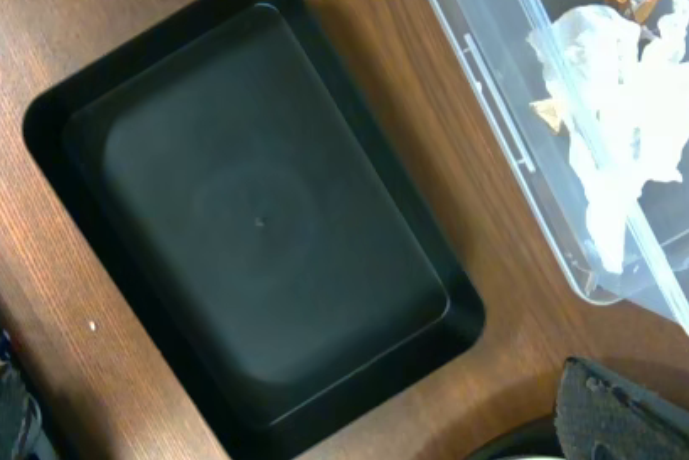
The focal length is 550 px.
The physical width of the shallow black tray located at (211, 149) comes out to 7.7 inches.
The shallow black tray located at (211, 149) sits 14.3 inches from the camera.
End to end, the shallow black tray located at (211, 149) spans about 11.0 inches.
